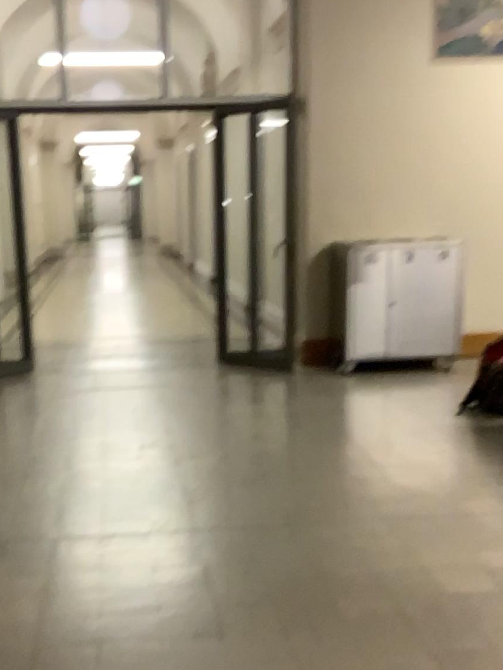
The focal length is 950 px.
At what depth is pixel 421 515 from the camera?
410 cm

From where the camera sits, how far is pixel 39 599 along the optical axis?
10.7 ft

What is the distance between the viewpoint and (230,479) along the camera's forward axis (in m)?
4.64

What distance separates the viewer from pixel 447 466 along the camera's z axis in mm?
4815

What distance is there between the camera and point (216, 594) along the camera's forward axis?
329 centimetres

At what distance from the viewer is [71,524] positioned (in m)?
4.03

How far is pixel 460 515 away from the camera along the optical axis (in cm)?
410
